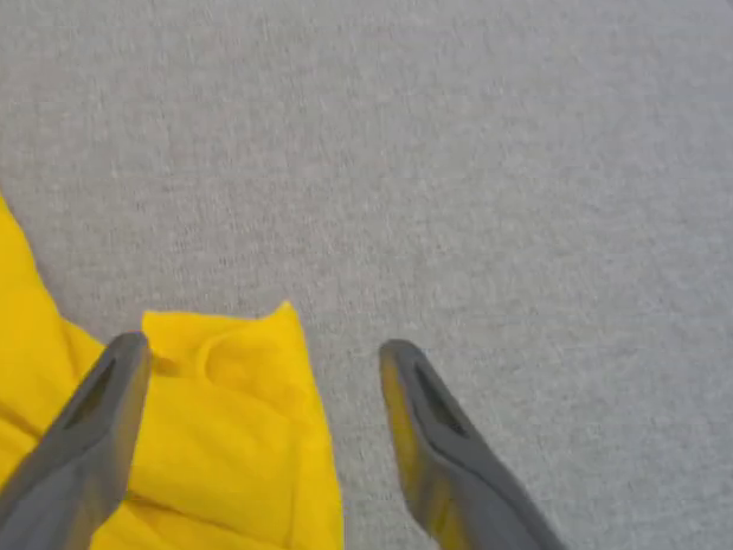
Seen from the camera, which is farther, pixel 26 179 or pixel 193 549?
pixel 26 179

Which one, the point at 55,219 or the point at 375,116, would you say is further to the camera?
the point at 375,116

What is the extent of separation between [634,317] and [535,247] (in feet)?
0.118

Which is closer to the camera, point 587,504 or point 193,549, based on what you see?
point 193,549

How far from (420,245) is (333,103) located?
66 millimetres

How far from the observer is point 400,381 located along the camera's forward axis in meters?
0.101

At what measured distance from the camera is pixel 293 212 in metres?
0.197

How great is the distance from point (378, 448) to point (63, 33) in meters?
0.209

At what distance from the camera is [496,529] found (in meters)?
0.076

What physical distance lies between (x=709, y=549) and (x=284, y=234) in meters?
0.148

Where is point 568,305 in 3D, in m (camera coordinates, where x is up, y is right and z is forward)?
(-0.010, 0.063, 0.201)

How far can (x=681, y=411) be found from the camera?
0.624 ft

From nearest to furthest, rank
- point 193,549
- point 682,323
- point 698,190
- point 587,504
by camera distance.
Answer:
point 193,549 < point 587,504 < point 682,323 < point 698,190

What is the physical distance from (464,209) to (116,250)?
0.386 ft

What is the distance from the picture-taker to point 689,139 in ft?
0.798

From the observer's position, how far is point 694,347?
0.201 m

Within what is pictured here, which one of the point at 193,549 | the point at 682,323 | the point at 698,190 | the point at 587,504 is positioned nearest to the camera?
the point at 193,549

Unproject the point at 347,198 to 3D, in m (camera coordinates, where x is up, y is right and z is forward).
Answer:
(0.026, -0.006, 0.204)

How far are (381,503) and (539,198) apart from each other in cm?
11.8

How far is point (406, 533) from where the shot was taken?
0.154 m

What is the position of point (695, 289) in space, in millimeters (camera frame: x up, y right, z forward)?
(-5, 104, 211)

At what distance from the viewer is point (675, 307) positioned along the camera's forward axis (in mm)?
207

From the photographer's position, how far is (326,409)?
168mm
